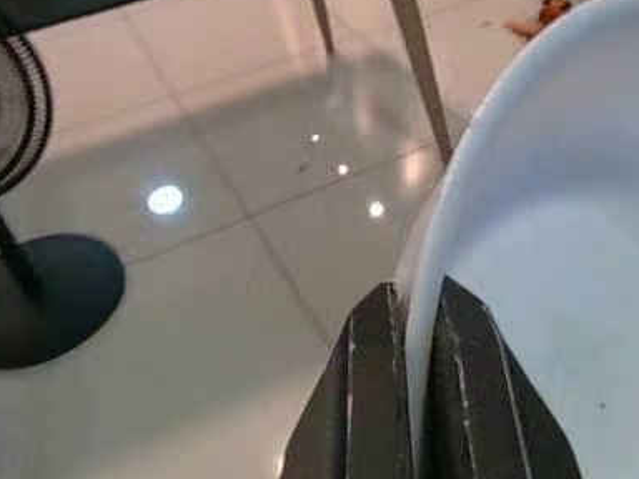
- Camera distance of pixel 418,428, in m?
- 0.080 metres
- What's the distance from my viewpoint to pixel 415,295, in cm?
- 8.7 centimetres
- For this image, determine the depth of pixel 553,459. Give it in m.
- 0.073 metres
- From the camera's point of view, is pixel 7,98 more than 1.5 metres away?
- no
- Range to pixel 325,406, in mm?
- 79 millimetres
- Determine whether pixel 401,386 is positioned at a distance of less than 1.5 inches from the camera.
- no
